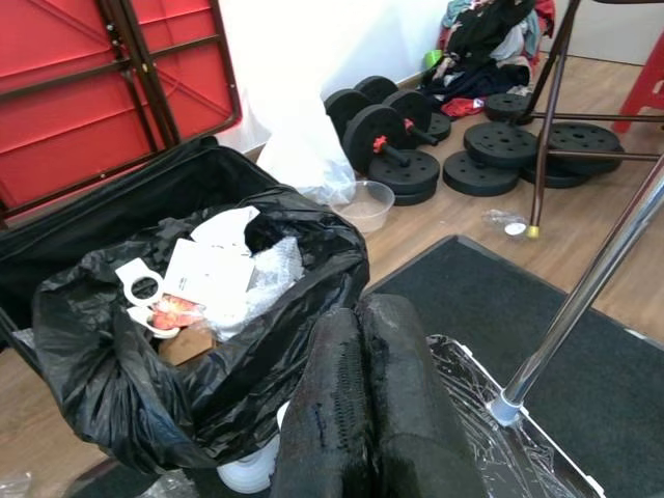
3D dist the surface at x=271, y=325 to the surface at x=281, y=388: 10.8 centimetres.
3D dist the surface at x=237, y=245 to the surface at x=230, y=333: 15.2 centimetres.
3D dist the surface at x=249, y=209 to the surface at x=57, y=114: 49.3 centimetres.
